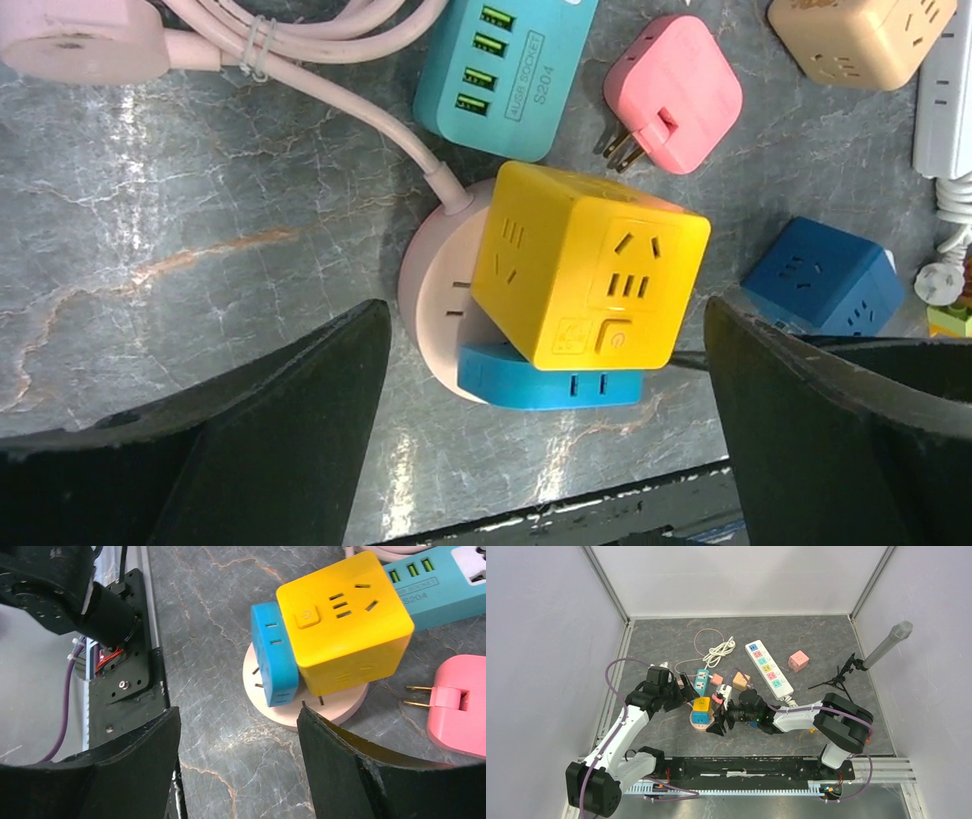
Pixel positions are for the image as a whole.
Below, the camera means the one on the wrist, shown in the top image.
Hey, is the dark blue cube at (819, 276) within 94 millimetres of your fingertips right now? Nope.
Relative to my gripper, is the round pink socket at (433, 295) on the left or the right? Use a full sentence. With the gripper as reference, the round pink socket at (433, 295) sits to the left.
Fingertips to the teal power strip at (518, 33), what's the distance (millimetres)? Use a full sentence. From the fingertips, the distance to the teal power strip at (518, 33) comes to 105 millimetres.
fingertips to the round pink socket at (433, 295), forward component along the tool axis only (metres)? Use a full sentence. The remaining forward travel before the fingers are even with the round pink socket at (433, 295) is 0.041 metres.
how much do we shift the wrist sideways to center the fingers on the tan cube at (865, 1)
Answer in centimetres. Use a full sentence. Measured left/right from the fingertips, the tan cube at (865, 1) sits 14.0 centimetres to the right.
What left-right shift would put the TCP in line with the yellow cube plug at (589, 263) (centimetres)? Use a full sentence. Seen from the wrist camera, the yellow cube plug at (589, 263) is offset from the fingertips by 1.4 centimetres to the right.
